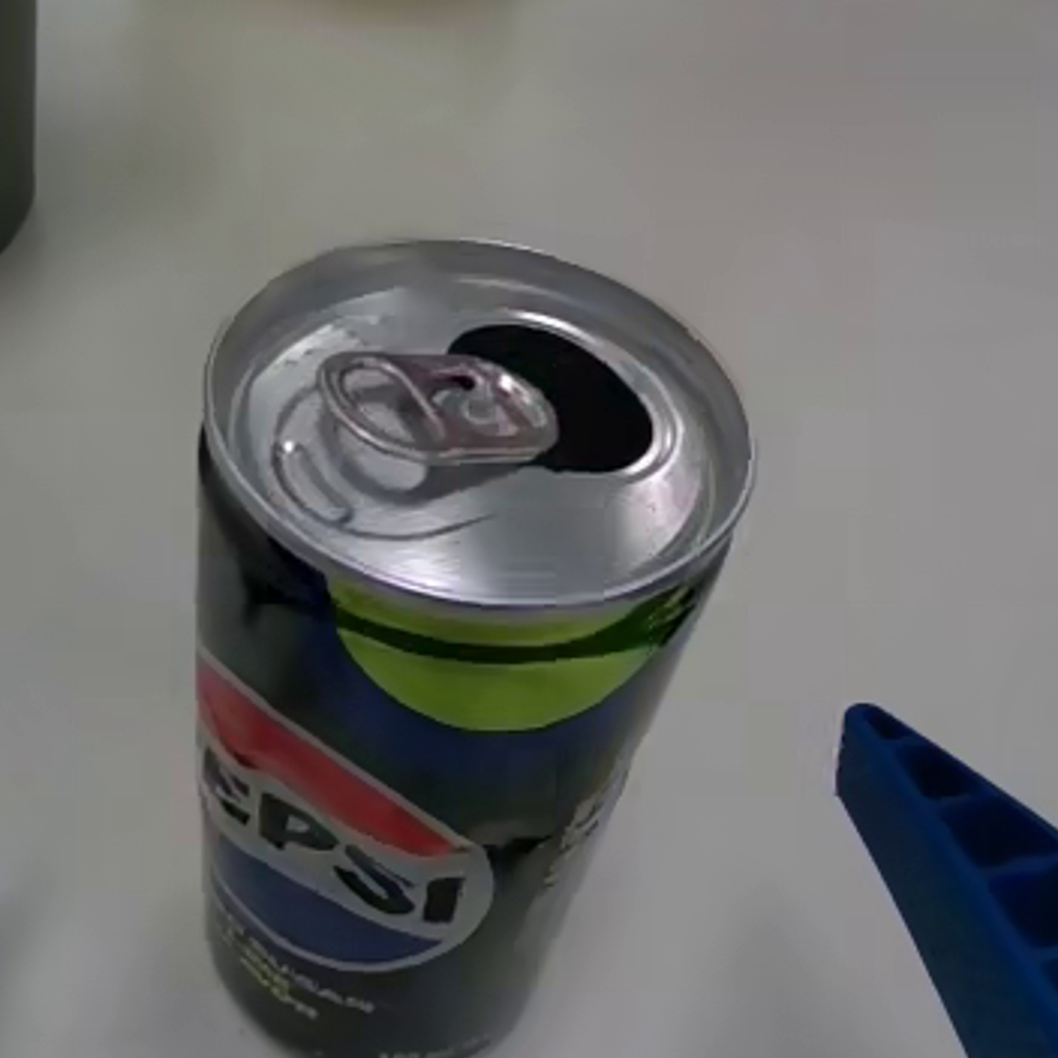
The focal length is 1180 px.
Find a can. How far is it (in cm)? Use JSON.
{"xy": [443, 569], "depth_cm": 9.8}
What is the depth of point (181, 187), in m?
0.322
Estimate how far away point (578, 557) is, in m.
0.101
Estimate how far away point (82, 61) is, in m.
0.369
